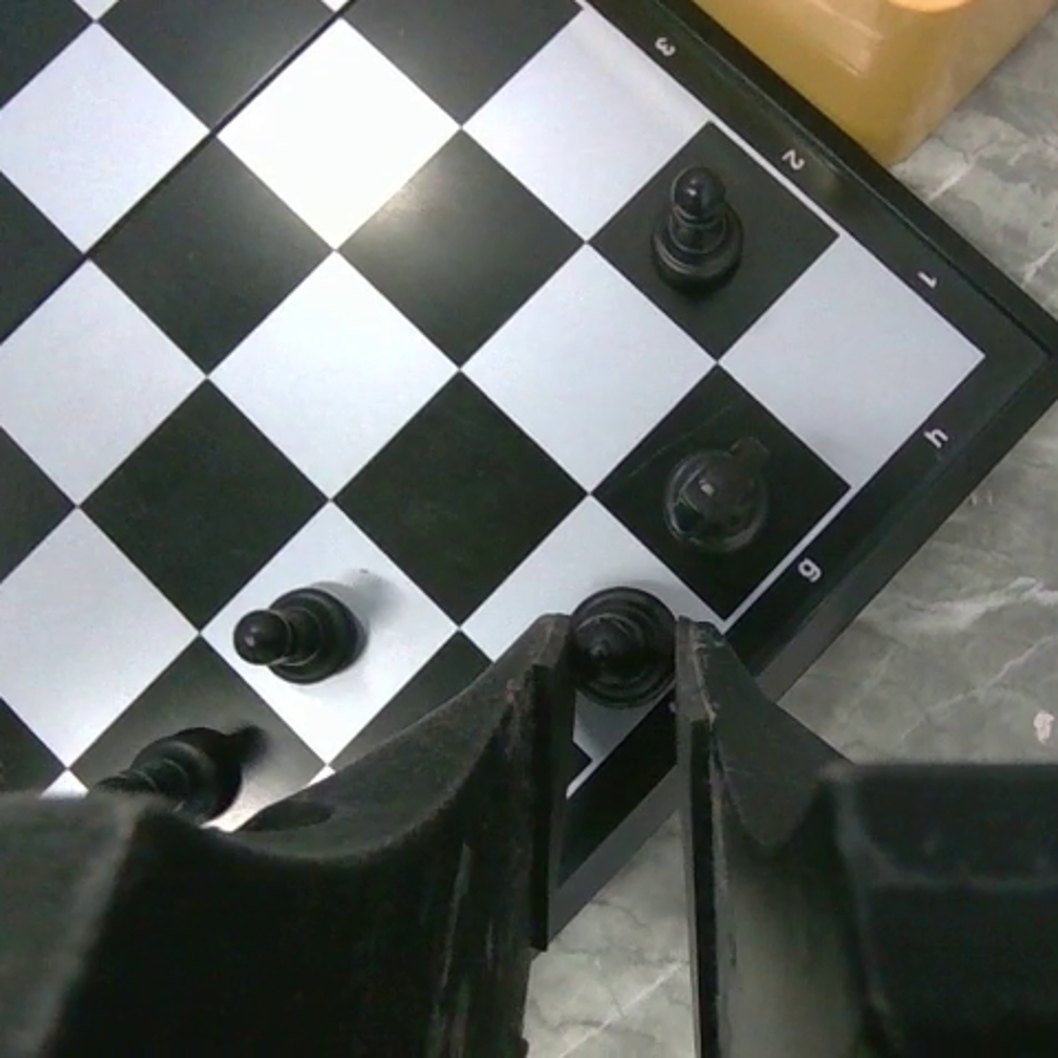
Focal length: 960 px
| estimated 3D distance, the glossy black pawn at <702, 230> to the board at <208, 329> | 3.5in |
